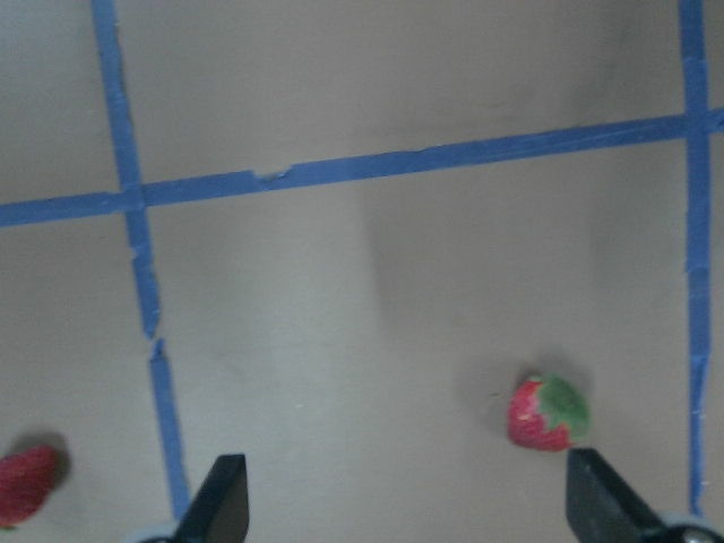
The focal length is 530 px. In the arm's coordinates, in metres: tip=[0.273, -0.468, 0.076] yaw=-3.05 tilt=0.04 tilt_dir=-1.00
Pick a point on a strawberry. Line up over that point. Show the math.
Strawberry: at (546, 412)
Spot straight below the gripper: (395, 389)
Error right in the image ≈ 0.061 m
Error up in the image ≈ -0.004 m
Image right, in the arm's axes = (cos(yaw), sin(yaw)) = (cos(-3.05), sin(-3.05)) = (-0.996, -0.091)
Image up, in the arm's axes = (-sin(yaw), cos(yaw)) = (0.091, -0.996)
Move = error right × image right + error up × image up = 0.061 × (-0.996, -0.091) + (-0.004) × (0.091, -0.996) = (-0.061, -0.002) m
New position = tip + move = (0.273, -0.468) + (-0.061, -0.002) = (0.212, -0.470) m
Distance to move = √((-0.061)² + (-0.002)²) = 0.061 m
Lined up before the move (within 0.02 m)? 0.061 ≥ 0.02, so no
